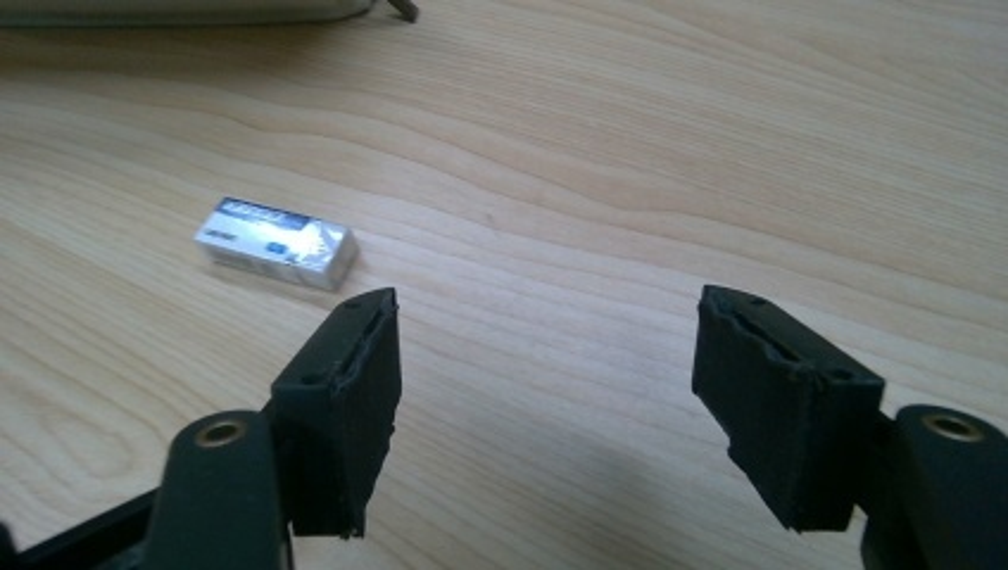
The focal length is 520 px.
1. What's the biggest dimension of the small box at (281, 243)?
around 4.5 cm
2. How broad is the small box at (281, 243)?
The small box at (281, 243): about 1.9 cm.
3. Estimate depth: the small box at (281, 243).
Somewhere near 14.9 cm.
